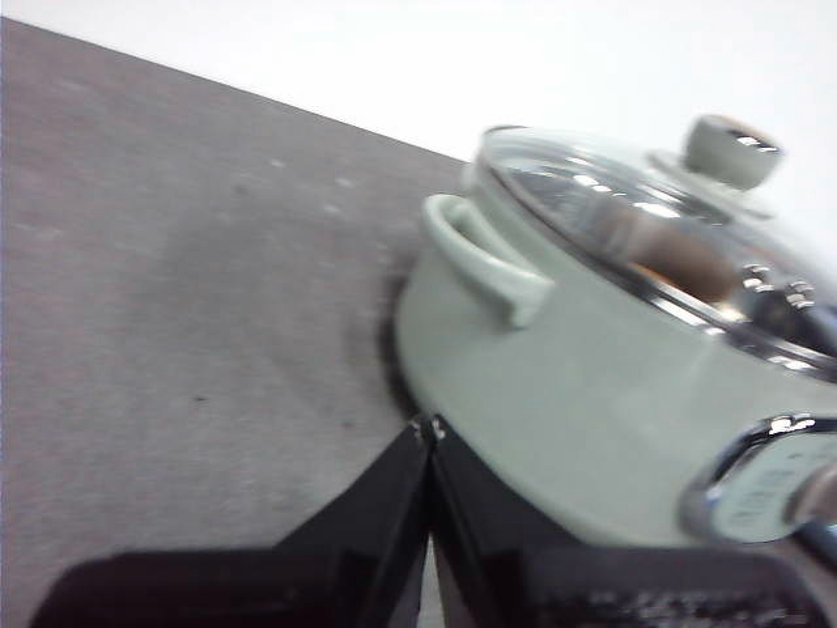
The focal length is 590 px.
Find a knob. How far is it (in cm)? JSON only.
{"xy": [727, 151], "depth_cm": 28.2}
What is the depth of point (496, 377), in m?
0.27
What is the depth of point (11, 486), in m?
0.22
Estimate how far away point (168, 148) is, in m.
0.50
